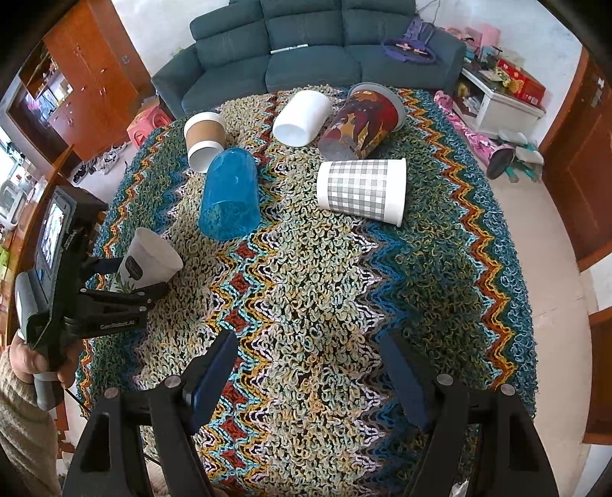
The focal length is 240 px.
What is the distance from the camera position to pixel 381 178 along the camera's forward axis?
0.188 metres

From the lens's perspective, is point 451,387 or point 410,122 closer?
point 451,387

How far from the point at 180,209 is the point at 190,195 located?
0.025m

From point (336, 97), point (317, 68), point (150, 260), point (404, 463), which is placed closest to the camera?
point (404, 463)

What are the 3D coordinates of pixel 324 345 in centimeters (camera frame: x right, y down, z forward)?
(1.3, 6.7, 20.3)

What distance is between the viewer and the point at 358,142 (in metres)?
0.227

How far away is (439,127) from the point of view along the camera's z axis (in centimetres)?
29.8

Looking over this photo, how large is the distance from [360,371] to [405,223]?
15.8cm

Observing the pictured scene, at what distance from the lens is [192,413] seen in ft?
0.207

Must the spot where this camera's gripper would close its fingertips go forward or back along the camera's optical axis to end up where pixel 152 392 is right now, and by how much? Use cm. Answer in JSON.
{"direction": "back", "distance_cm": 6.5}

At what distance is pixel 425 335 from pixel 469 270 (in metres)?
0.088

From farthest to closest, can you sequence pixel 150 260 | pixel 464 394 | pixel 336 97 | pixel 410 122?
pixel 336 97 > pixel 410 122 > pixel 150 260 > pixel 464 394

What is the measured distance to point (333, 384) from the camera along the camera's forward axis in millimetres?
189

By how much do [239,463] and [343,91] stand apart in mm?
581

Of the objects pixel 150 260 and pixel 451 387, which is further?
pixel 150 260

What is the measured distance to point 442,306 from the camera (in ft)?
0.660

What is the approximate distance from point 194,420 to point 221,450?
0.173 m

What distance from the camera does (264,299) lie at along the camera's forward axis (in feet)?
0.740

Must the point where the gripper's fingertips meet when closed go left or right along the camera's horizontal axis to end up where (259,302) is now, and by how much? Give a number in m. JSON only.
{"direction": "left", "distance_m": 0.050}

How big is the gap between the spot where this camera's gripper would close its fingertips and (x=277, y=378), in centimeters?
9.4

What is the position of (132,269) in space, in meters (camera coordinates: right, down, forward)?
(-0.180, -0.001, 0.192)

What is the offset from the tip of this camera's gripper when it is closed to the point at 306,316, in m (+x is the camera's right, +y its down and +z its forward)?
(-0.004, 0.006, 0.085)

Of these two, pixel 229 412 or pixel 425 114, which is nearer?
pixel 229 412

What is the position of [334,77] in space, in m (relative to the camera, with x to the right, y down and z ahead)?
(0.140, -1.086, 0.995)

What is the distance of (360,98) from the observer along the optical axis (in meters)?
0.227

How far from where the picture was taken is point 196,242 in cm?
26.1

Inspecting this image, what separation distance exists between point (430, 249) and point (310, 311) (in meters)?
0.139
